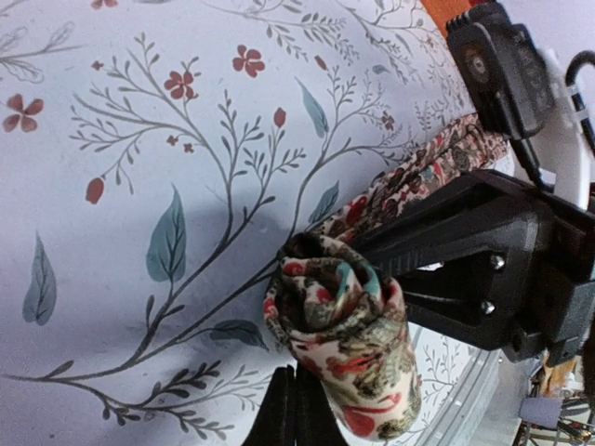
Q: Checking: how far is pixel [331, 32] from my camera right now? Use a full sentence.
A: Relative to the camera, pixel [331, 32] sits at a depth of 0.17 m.
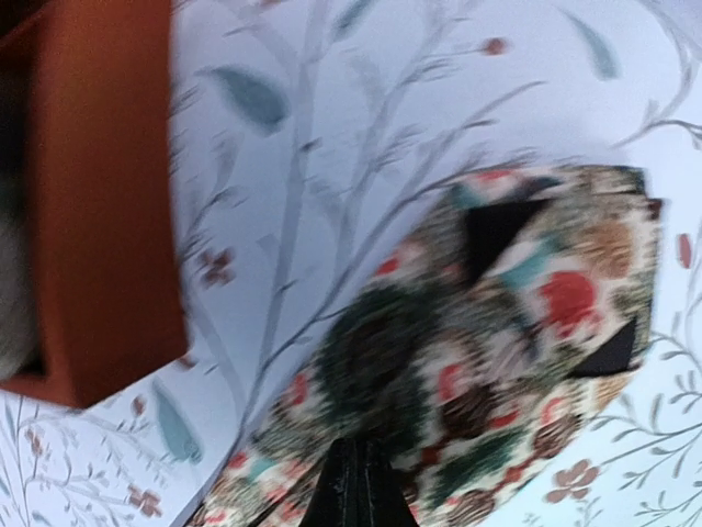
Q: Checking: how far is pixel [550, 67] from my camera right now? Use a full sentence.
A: Relative to the camera, pixel [550, 67] sits at a depth of 0.09 m.
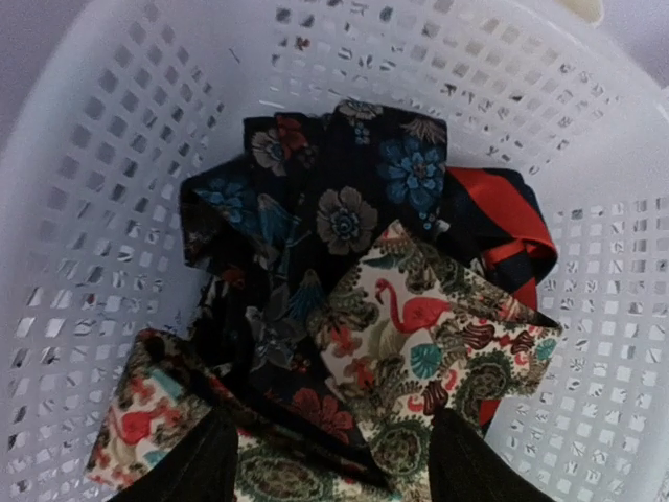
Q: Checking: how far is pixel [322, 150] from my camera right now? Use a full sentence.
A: Relative to the camera, pixel [322, 150] sits at a depth of 0.14 m.
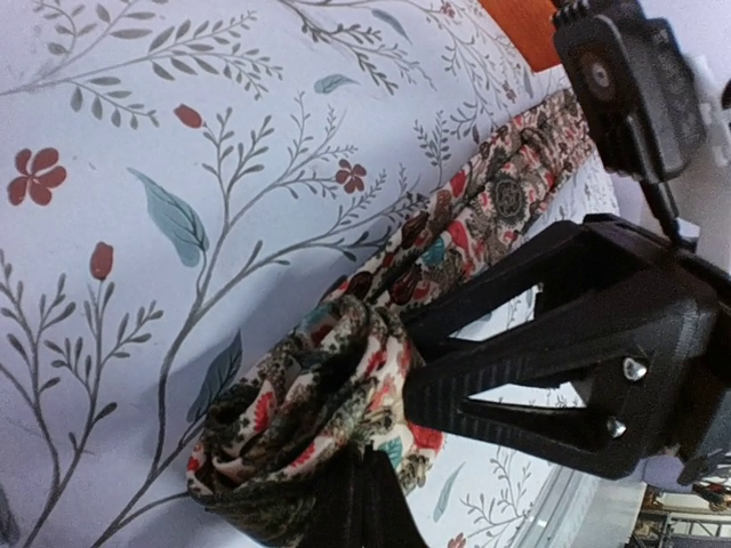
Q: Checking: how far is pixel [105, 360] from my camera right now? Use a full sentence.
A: Relative to the camera, pixel [105, 360] sits at a depth of 0.08 m.
